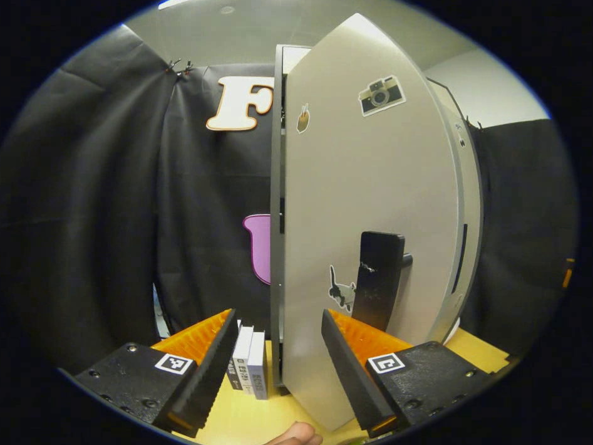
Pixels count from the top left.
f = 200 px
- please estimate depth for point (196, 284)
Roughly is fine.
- 0.64 meters
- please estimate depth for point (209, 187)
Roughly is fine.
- 0.63 meters
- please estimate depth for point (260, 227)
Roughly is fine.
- 0.67 meters
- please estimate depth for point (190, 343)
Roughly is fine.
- 0.08 meters
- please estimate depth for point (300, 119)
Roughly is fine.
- 0.26 meters
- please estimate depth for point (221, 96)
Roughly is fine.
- 0.58 meters
